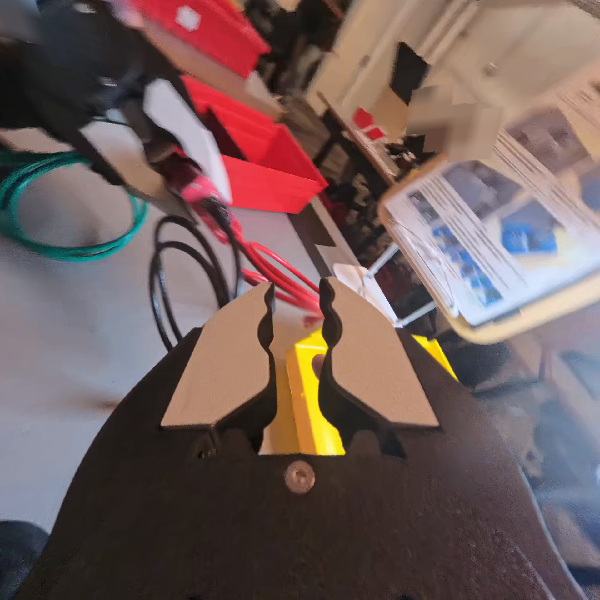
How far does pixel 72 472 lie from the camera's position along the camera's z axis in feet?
0.620

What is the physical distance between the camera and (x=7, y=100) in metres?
0.195

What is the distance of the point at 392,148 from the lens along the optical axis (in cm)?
228.8

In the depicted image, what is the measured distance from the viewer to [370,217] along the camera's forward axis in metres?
2.350

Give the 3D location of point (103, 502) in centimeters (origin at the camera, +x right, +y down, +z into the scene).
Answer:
(-3.8, 4.0, 4.9)

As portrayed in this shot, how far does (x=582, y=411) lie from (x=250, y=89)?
2030mm

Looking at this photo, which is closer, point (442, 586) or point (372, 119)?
point (442, 586)

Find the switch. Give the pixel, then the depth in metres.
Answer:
(194, 191), 0.182 metres

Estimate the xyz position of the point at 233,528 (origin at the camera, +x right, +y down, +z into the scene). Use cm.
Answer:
(-1.1, 3.9, 4.3)

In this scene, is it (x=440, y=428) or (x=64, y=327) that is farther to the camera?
(x=64, y=327)

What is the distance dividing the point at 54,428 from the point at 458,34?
19.967ft

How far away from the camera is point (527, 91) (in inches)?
132.79

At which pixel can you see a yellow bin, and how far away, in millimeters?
[308,406], 284 millimeters

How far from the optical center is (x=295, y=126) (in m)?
3.678

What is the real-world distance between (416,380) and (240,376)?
5.2 cm

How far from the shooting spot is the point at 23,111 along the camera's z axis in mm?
204

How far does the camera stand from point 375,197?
1839 millimetres

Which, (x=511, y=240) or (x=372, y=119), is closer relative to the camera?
(x=511, y=240)

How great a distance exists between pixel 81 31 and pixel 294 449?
0.405 m
